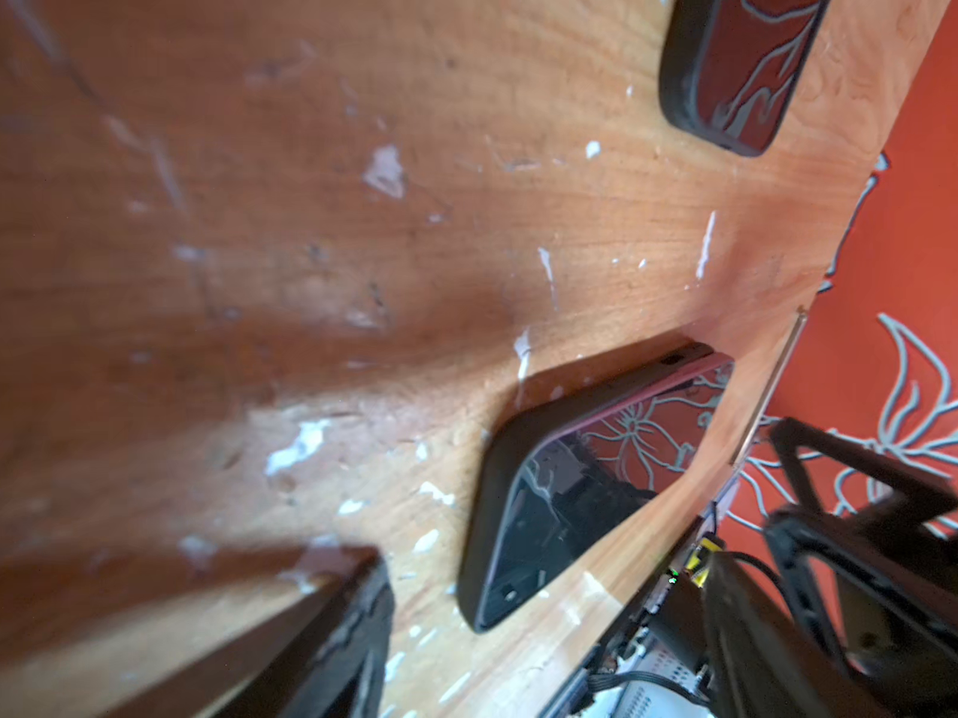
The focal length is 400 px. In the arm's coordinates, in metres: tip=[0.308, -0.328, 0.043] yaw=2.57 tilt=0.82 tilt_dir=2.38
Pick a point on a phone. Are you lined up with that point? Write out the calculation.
Phone: pixel (588, 455)
Going straight down, the gripper lands at: (478, 520)
Gap right in the image ≈ 0.039 m
Gap up in the image ≈ -0.003 m
Image right, in the arm's axes = (cos(yaw), sin(yaw)) = (cos(2.57), sin(2.57)) = (-0.841, 0.541)
Image up, in the arm's axes = (-sin(yaw), cos(yaw)) = (-0.541, -0.841)
Move = gap right × image right + gap up × image up = 0.039 × (-0.841, 0.541) + (-0.003) × (-0.541, -0.841) = (-0.031, 0.024) m
Goal = tip + move = (0.308, -0.328) + (-0.031, 0.024) = (0.277, -0.304) m
Distance to move = √((-0.031)² + 0.024²) = 0.039 m
Lined up (within 0.02 m)? 0.039 ≥ 0.02, so no
